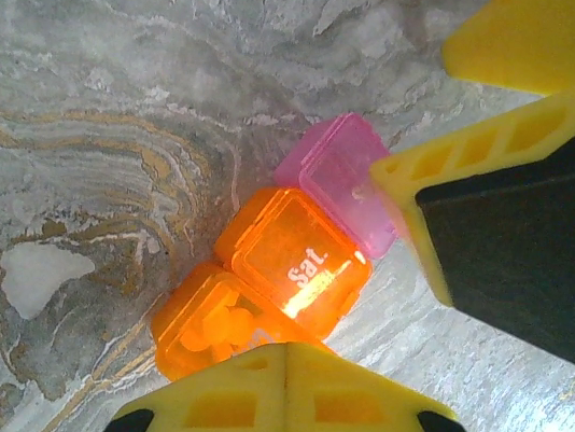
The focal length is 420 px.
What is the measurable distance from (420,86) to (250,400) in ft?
0.44

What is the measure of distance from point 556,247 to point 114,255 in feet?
0.34

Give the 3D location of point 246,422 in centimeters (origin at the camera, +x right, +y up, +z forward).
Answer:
(-0.7, -3.3, 6.8)

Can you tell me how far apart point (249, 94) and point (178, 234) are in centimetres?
4.8

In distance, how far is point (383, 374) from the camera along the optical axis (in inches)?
6.46

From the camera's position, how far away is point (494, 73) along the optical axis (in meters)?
0.15

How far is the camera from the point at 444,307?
17.6 centimetres

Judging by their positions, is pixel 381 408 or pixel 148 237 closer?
pixel 381 408

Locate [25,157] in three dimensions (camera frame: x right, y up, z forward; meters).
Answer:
(-0.067, 0.015, 0.105)

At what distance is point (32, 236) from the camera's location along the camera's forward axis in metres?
0.11

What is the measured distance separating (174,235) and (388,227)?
0.06 meters

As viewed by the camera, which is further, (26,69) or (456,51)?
(456,51)

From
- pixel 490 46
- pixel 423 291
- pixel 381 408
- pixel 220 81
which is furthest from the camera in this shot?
pixel 423 291

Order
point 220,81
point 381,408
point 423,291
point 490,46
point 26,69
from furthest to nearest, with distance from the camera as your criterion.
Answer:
point 423,291 → point 490,46 → point 220,81 → point 26,69 → point 381,408

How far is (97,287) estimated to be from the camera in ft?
0.38

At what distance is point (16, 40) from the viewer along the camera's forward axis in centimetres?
10.2

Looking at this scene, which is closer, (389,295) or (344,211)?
(344,211)

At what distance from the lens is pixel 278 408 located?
0.202 ft

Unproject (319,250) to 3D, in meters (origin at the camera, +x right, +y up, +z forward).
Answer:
(0.009, -0.009, 0.117)

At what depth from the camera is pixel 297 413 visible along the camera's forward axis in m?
0.06

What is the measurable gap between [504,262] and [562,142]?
2.5cm

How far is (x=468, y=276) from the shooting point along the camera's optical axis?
3.62 inches

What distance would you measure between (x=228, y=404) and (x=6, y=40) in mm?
101
